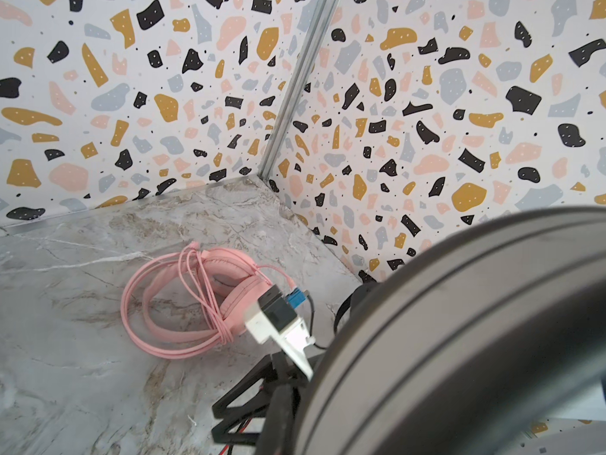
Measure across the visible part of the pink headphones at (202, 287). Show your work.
Physical size ≈ 17.4 cm
Edges: (185, 248), (226, 343)
Apparent size = √((226 - 185)² + (343 - 248)²) = 103 px
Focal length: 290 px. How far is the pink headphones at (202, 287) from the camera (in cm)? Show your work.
Depth = focal length × physical size / apparent size = 290 × 17.4 / 103 = 49.0 cm
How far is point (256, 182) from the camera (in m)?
0.849
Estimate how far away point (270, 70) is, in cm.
68.7
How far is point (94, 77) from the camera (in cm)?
44.5
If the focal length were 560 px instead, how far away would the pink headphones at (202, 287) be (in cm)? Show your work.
Depth = focal length × physical size / apparent size = 560 × 17.4 / 103 = 94.6 cm
